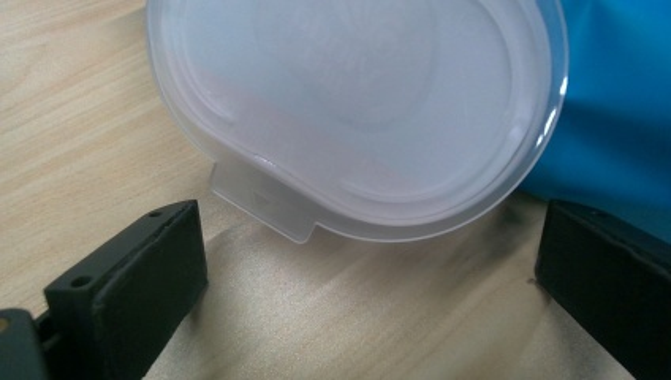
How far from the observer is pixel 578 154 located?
0.243 ft

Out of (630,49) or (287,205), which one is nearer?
(630,49)

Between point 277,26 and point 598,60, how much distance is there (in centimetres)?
6.3

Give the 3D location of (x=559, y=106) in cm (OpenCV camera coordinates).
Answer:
(4.3, -1.6, 6.6)

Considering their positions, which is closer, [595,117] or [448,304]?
[595,117]

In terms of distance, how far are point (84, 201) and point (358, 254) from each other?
3.45 inches

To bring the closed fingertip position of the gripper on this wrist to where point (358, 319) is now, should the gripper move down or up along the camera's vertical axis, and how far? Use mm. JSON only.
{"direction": "down", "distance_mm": 27}

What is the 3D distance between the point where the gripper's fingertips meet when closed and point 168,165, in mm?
67

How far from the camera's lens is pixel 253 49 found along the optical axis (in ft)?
0.245

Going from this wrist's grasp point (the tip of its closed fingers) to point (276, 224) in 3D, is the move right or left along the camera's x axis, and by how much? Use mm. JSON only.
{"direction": "left", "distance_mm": 26}

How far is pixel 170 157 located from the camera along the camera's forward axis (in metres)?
0.115

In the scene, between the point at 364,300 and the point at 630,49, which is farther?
the point at 364,300

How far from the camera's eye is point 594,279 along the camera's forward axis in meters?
0.069

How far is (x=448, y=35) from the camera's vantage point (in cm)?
6.6

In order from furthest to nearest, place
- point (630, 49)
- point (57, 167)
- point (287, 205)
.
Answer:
point (57, 167), point (287, 205), point (630, 49)

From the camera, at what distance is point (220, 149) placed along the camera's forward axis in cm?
8.2

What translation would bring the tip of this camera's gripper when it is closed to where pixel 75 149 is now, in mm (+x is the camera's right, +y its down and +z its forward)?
(-98, -21, 3)

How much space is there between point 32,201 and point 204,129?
0.074 m

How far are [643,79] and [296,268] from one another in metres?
0.087

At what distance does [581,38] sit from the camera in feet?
0.206

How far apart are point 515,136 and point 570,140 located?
0.054ft

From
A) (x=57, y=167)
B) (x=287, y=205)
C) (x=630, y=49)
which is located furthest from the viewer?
(x=57, y=167)

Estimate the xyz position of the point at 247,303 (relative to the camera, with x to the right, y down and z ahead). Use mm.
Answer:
(-24, 31, 95)

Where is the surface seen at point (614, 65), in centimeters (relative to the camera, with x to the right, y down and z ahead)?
(5.1, -2.3, 6.2)

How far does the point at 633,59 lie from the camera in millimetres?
61

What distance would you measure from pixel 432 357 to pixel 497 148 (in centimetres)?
5.7

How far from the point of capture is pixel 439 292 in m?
0.096
